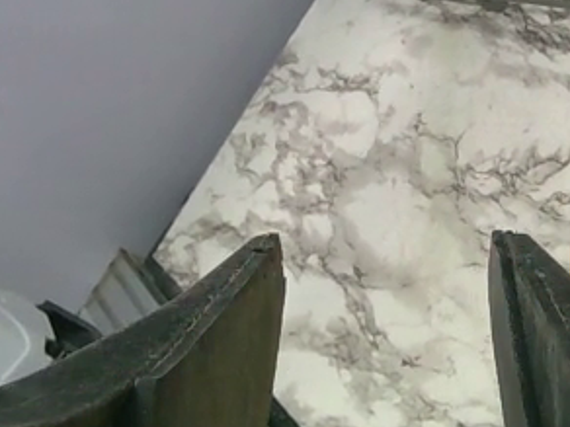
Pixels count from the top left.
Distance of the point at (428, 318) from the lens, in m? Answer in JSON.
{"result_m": 0.458}
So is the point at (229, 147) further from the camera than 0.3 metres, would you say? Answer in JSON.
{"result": true}
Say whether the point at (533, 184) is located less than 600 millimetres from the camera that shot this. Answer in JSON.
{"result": true}
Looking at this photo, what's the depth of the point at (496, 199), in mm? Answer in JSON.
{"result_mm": 454}
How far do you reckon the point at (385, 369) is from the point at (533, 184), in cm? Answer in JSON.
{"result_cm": 14.4}
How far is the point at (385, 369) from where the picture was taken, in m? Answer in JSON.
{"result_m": 0.469}
